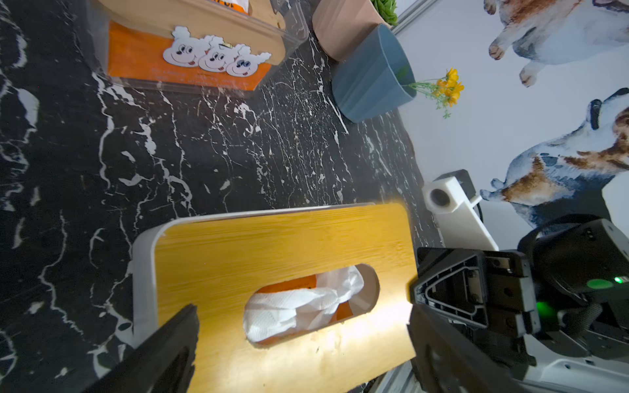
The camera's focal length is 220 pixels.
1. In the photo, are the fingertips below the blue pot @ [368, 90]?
yes
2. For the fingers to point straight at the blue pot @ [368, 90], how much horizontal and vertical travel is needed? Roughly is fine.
106 mm right / 63 mm up
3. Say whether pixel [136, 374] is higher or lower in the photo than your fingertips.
lower
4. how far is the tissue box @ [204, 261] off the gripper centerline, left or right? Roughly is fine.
58 mm left
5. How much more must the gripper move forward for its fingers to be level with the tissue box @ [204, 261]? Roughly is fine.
32 mm
